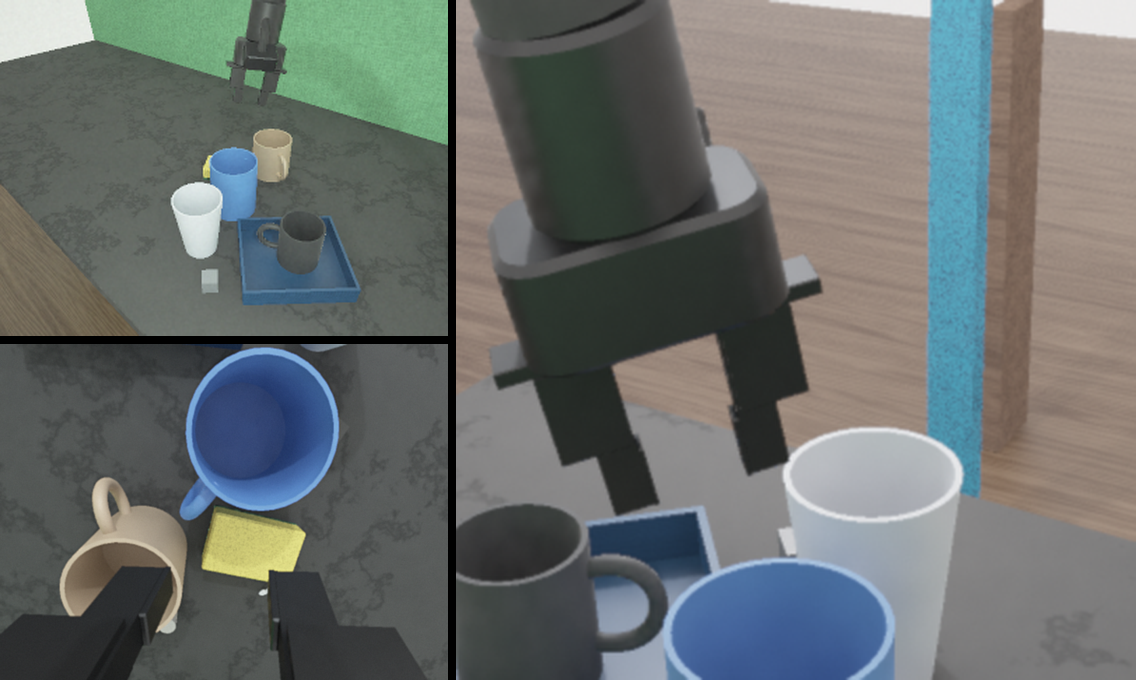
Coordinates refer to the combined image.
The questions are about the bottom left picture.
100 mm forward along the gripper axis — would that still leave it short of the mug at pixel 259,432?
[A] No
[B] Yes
B
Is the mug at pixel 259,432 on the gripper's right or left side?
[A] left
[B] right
B
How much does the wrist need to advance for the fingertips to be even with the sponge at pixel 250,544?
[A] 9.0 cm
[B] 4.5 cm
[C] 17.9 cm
C
